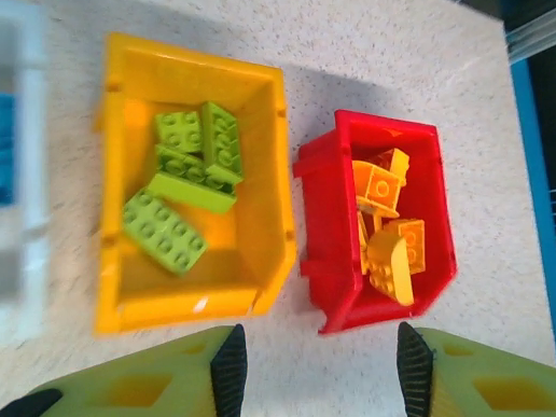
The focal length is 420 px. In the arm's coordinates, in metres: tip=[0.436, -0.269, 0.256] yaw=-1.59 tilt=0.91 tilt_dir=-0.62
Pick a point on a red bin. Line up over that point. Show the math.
Red bin: pixel (343, 292)
Going straight down, the gripper lands at: (129, 314)
Gap right in the picture ≈ 0.148 m
Gap up in the picture ≈ 0.015 m
Picture right, in the arm's axes = (cos(yaw), sin(yaw)) = (cos(-1.59), sin(-1.59)) = (-0.019, -1.000)
Picture up, in the arm's axes = (-sin(yaw), cos(yaw)) = (1.000, -0.019)
Move = gap right · picture right + gap up · picture up = 0.148 · (-0.019, -1.000) + 0.015 · (1.000, -0.019) = (0.012, -0.148) m
Goal = tip + move = (0.436, -0.269) + (0.012, -0.148) = (0.448, -0.417) m
Length of the move = √(0.012² + (-0.148)²) = 0.148 m
Lined up before moving (within 0.02 m)? 0.148 ≥ 0.02, so no
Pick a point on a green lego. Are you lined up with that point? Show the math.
Green lego: pixel (180, 179)
Going straight down, the gripper lands at: (129, 314)
Gap right in the picture ≈ 0.023 m
Gap up in the picture ≈ 0.089 m
Picture right, in the arm's axes = (cos(yaw), sin(yaw)) = (cos(-1.59), sin(-1.59)) = (-0.019, -1.000)
Picture up, in the arm's axes = (-sin(yaw), cos(yaw)) = (1.000, -0.019)
Move = gap right · picture right + gap up · picture up = 0.023 · (-0.019, -1.000) + 0.089 · (1.000, -0.019) = (0.089, -0.025) m
Goal = tip + move = (0.436, -0.269) + (0.089, -0.025) = (0.525, -0.294) m
Length of the move = √(0.089² + (-0.025)²) = 0.092 m
Lined up (within 0.02 m)? 0.092 ≥ 0.02, so no
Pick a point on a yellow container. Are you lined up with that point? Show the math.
Yellow container: pixel (153, 79)
Going straight down, the gripper lands at: (129, 314)
Gap right in the picture ≈ -0.003 m
Gap up in the picture ≈ 0.155 m
Picture right, in the arm's axes = (cos(yaw), sin(yaw)) = (cos(-1.59), sin(-1.59)) = (-0.019, -1.000)
Picture up, in the arm's axes = (-sin(yaw), cos(yaw)) = (1.000, -0.019)
Move = gap right · picture right + gap up · picture up = -0.003 · (-0.019, -1.000) + 0.155 · (1.000, -0.019) = (0.155, 0.000) m
Goal = tip + move = (0.436, -0.269) + (0.155, 0.000) = (0.591, -0.269) m
Length of the move = √(0.155² + 0.000²) = 0.155 m
Lined up (within 0.02 m)? 0.155 ≥ 0.02, so no
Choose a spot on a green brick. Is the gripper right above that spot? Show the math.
Green brick: pixel (153, 224)
Going straight down, the gripper lands at: (129, 314)
Gap right in the picture ≈ 0.013 m
Gap up in the picture ≈ 0.059 m
Picture right, in the arm's axes = (cos(yaw), sin(yaw)) = (cos(-1.59), sin(-1.59)) = (-0.019, -1.000)
Picture up, in the arm's axes = (-sin(yaw), cos(yaw)) = (1.000, -0.019)
Move = gap right · picture right + gap up · picture up = 0.013 · (-0.019, -1.000) + 0.059 · (1.000, -0.019) = (0.059, -0.014) m
Goal = tip + move = (0.436, -0.269) + (0.059, -0.014) = (0.495, -0.283) m
Length of the move = √(0.059² + (-0.014)²) = 0.061 m
Lined up (within 0.02 m)? 0.061 ≥ 0.02, so no
